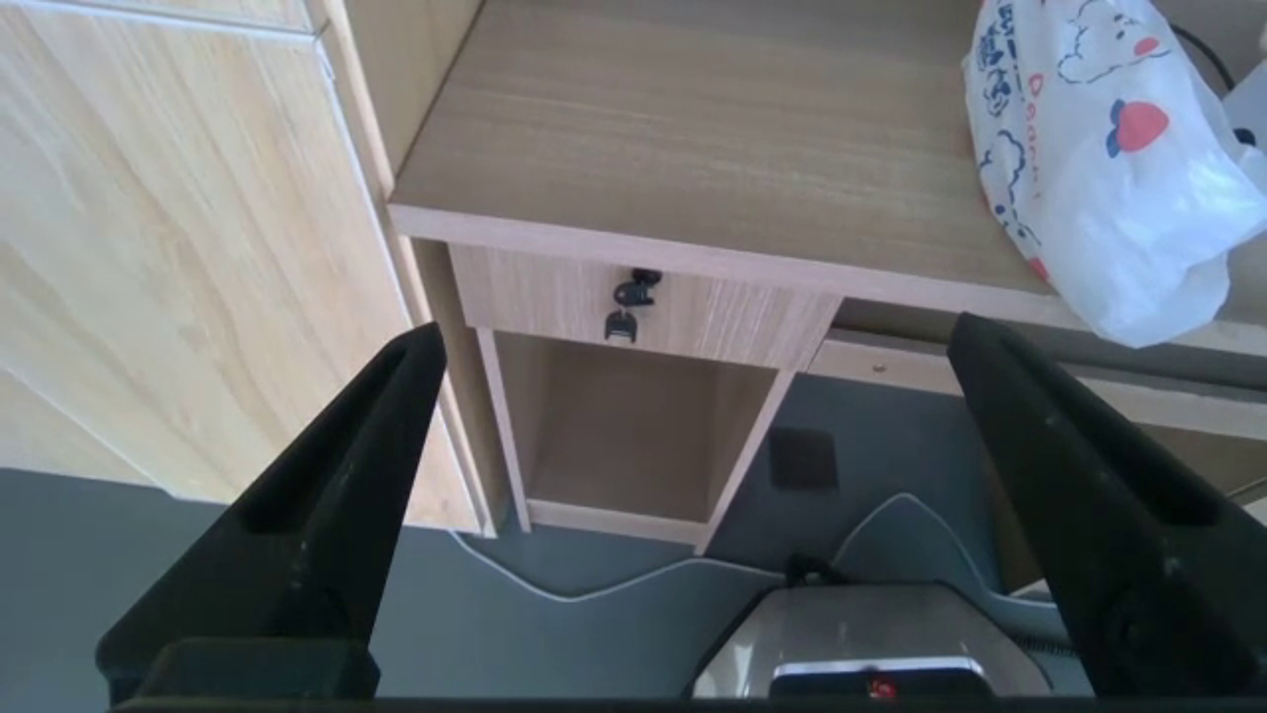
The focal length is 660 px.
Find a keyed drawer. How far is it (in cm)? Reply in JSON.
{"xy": [539, 296], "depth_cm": 51.0}
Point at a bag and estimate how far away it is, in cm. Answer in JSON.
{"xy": [1123, 181], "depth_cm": 34.8}
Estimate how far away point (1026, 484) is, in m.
0.105
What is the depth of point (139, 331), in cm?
61.2
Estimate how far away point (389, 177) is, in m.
0.437
